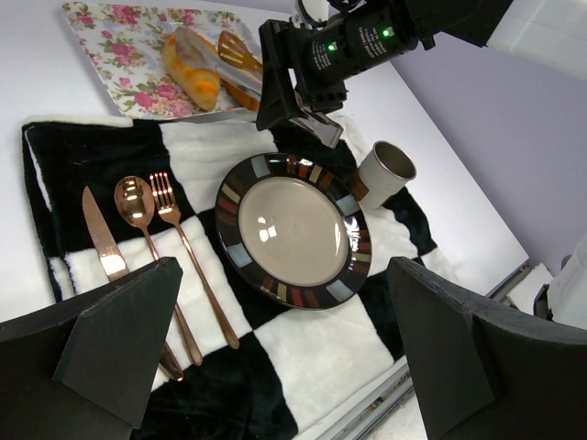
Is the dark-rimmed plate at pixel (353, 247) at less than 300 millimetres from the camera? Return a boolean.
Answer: False
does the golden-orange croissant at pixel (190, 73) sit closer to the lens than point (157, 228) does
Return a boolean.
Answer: False
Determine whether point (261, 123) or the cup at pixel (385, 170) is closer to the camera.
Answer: Point (261, 123)
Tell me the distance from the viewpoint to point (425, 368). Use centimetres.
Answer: 10.7 centimetres
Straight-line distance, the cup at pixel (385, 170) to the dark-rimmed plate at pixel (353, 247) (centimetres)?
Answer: 11.8 centimetres
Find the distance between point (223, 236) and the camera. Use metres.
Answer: 0.401 metres
